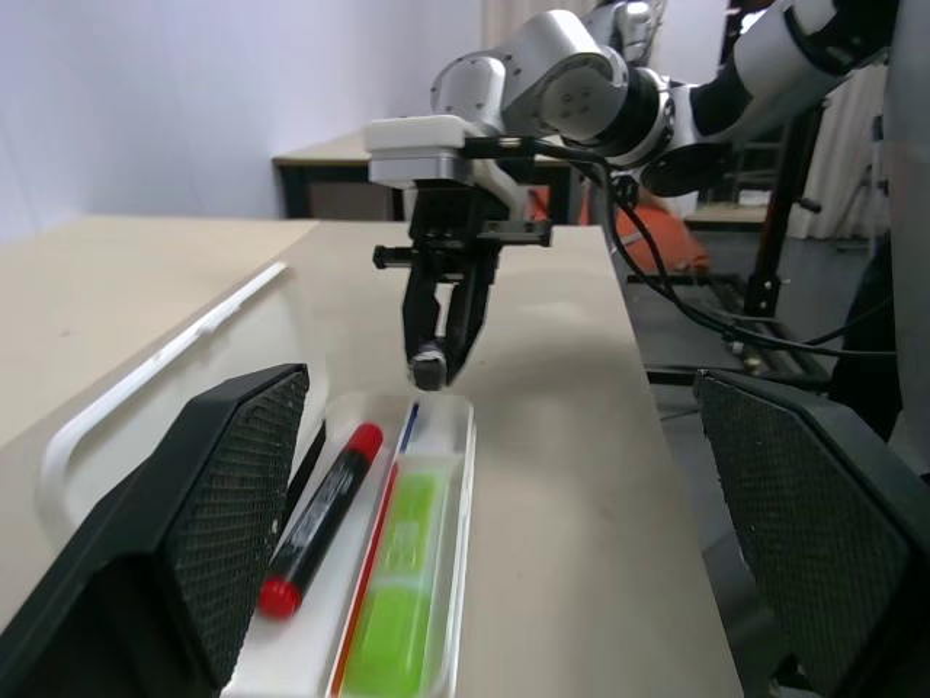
(1) Before I do anything, I need to know how wide the red marker at (321, 508) is.
Solution: around 1.8cm
(2) Which of the lid at (160, 365) or the red marker at (321, 508) is the shorter distance from the camera?
Solution: the lid
(3) What's the spatial distance between the lid at (160, 365) and the red marker at (321, 508)?
Solution: around 11.1cm
